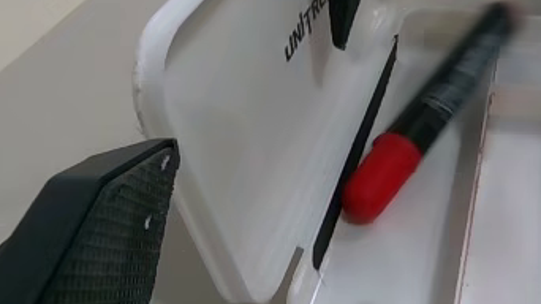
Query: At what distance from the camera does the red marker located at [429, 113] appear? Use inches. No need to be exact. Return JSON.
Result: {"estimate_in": 9}
